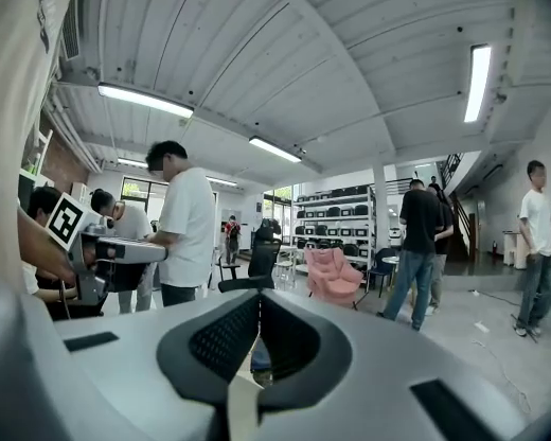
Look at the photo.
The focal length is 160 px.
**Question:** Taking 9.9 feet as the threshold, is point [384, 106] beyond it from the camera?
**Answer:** No

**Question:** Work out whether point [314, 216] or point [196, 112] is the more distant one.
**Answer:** point [314, 216]

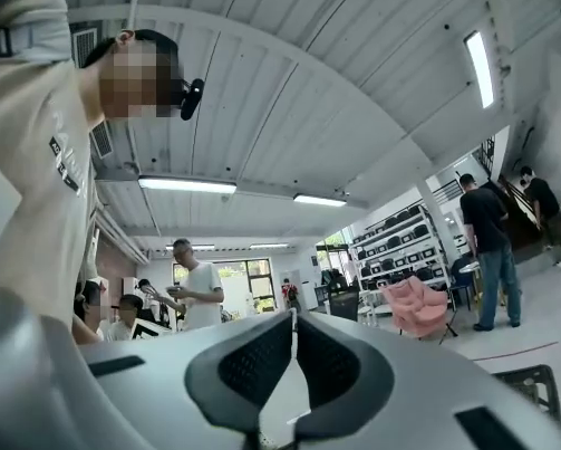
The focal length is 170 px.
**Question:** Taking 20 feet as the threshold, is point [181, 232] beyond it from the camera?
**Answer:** No

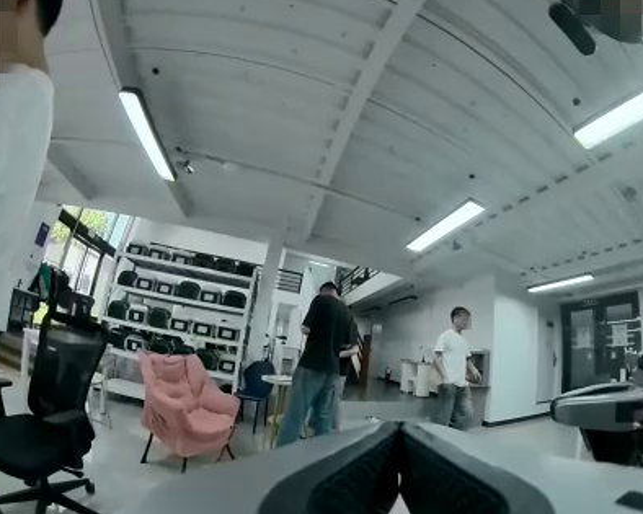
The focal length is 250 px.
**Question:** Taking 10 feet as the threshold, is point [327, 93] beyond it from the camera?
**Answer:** No

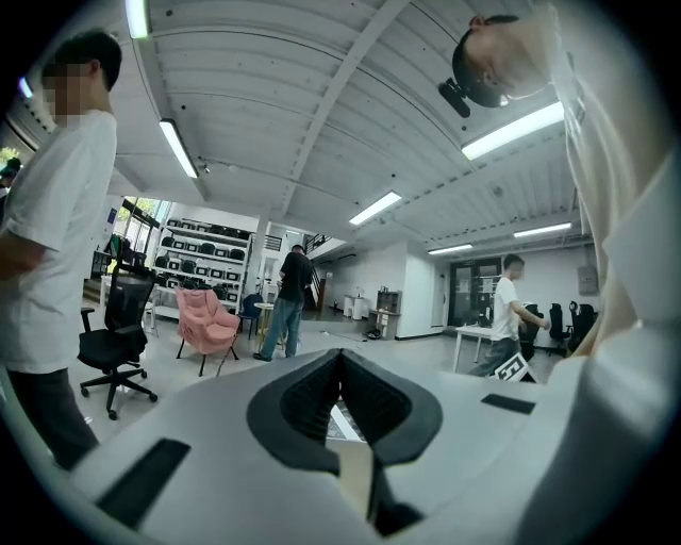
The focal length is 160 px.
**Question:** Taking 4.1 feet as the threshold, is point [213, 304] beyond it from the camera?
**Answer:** Yes

